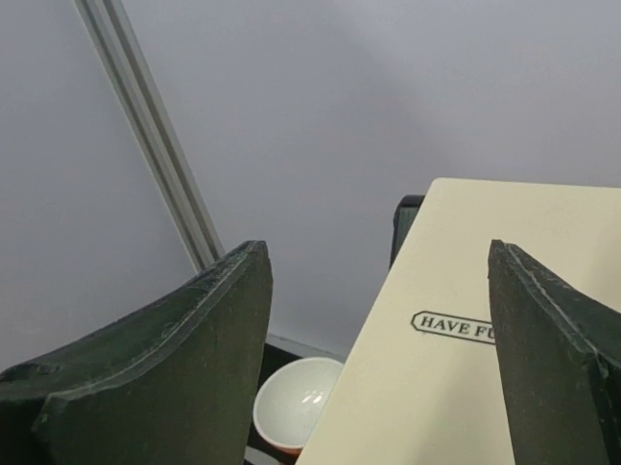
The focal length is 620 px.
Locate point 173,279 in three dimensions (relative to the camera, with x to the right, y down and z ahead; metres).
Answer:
(-0.165, 0.056, 0.786)

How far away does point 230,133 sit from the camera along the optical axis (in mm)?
649

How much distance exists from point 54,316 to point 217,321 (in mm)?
621

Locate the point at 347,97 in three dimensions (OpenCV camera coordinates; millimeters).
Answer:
(34, -119, 537)

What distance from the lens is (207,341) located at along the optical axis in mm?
102

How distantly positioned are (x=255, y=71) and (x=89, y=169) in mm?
214

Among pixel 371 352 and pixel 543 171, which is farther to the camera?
pixel 543 171

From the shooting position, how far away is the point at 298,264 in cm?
72.7

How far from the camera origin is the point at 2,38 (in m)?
0.571

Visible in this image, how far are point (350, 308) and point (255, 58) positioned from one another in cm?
31.0

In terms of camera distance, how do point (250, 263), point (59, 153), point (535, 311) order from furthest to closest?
point (59, 153), point (250, 263), point (535, 311)

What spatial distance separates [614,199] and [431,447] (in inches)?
5.45

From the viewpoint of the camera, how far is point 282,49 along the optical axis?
1.784 ft

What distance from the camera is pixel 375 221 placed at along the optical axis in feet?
2.019

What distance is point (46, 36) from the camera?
600 millimetres

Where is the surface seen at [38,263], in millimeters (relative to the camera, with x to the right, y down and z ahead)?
(-265, 29, 646)

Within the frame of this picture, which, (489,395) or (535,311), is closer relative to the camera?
(535,311)

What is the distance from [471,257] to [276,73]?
1.182 ft

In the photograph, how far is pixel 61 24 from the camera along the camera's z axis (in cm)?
60.7

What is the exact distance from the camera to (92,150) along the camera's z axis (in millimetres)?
663

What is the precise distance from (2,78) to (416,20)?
1.239ft

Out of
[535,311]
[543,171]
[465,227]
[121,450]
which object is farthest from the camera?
[543,171]

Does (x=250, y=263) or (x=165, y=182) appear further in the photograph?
(x=165, y=182)
